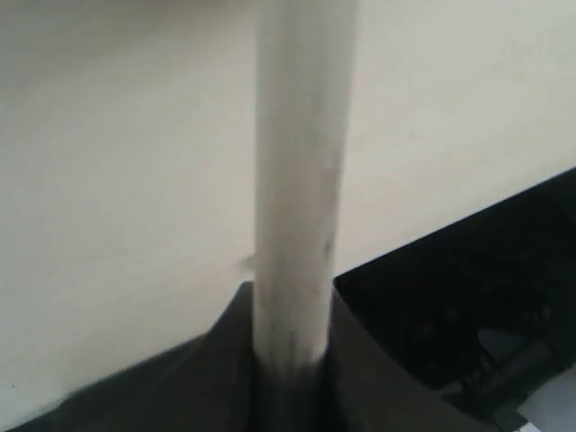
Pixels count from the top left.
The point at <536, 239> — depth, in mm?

289 mm

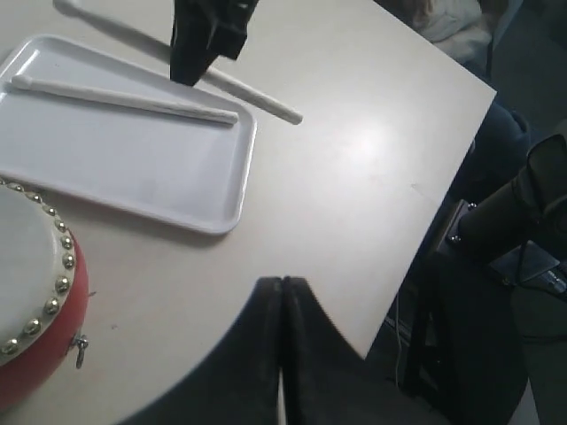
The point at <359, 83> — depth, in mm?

675 mm

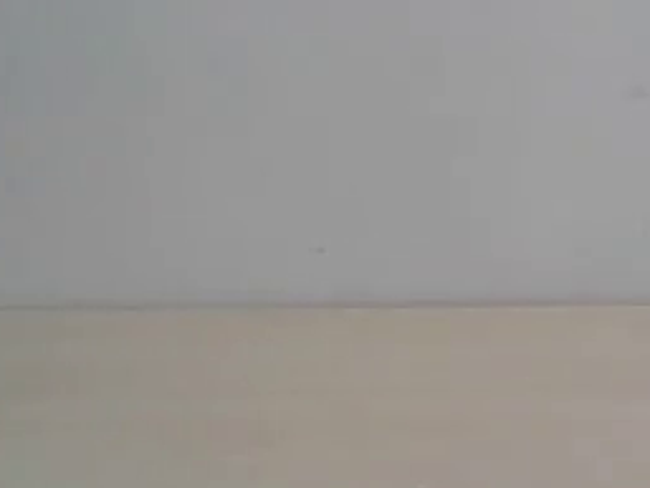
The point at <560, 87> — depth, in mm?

643 mm

